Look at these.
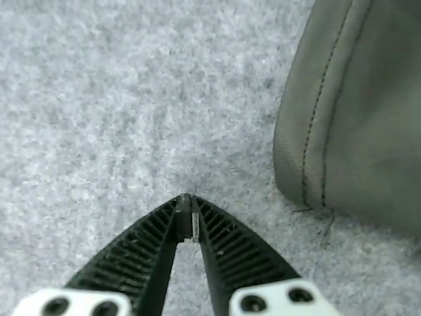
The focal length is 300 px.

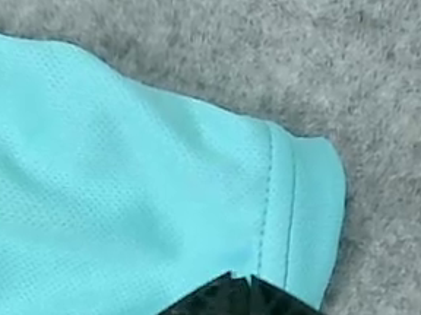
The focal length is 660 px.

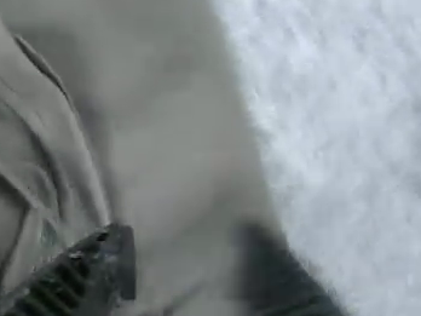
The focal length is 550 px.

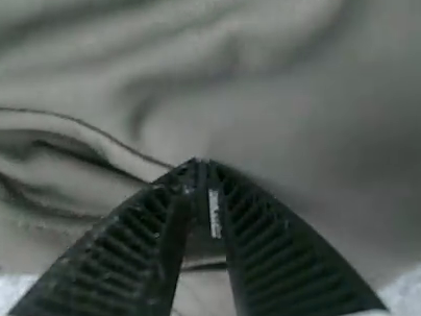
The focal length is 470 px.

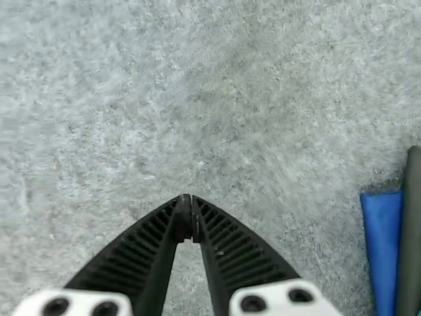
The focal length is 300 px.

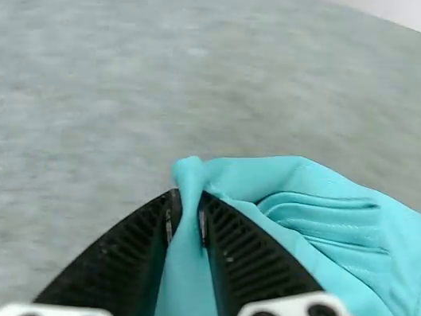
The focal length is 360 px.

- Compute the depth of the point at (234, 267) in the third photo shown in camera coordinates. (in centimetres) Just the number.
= 22.5
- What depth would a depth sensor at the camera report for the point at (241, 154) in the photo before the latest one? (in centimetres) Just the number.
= 20.9
